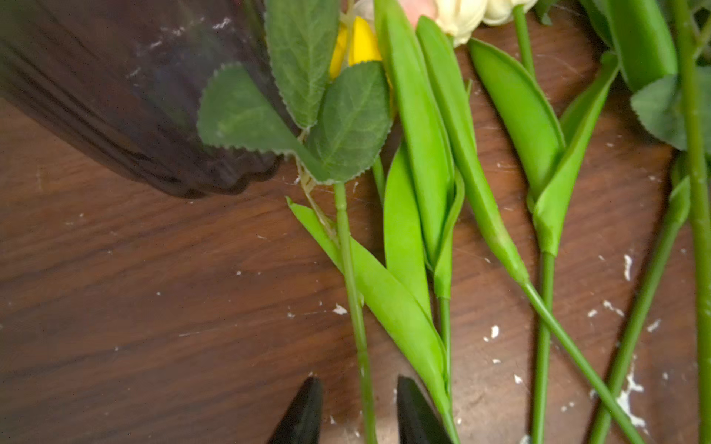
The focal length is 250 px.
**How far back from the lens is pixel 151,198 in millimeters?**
Around 126mm

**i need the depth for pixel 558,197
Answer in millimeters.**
Around 128mm

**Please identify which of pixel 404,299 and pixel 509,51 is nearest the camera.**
Pixel 404,299

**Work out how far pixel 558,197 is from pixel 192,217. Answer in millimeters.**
Around 187mm

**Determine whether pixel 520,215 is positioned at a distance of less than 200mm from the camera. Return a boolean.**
True

